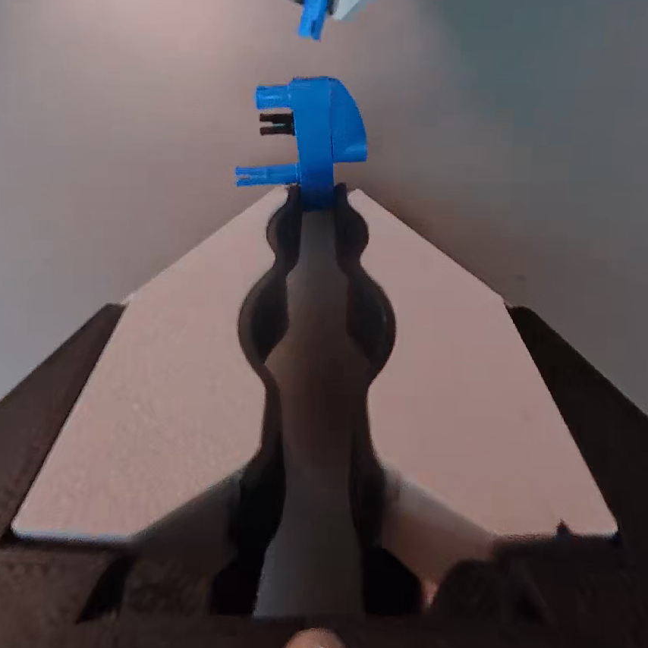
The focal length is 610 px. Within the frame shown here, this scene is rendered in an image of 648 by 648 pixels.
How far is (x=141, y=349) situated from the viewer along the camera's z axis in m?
0.09

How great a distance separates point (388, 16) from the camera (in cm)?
16.0

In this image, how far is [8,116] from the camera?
17.1 centimetres

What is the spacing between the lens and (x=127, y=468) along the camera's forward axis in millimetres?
73

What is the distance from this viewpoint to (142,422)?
7.8 cm

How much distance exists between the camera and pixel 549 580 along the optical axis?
6.4 centimetres

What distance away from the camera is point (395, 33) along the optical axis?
159 millimetres

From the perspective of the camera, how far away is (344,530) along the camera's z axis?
0.14 m

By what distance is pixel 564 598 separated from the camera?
0.06 metres
